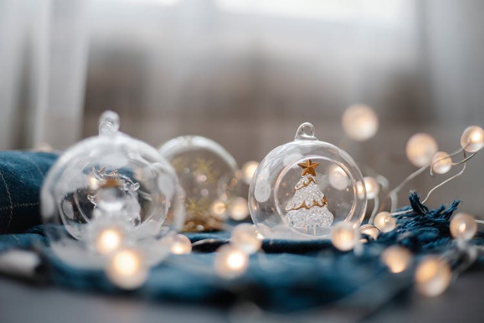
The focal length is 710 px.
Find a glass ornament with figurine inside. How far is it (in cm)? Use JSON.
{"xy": [111, 199], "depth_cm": 39.8}
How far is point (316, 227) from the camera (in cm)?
46.9
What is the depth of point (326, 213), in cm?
47.1
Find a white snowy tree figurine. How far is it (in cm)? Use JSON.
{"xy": [308, 202], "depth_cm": 47.1}
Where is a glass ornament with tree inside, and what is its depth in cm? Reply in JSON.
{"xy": [305, 190], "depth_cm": 47.5}
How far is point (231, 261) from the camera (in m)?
0.366
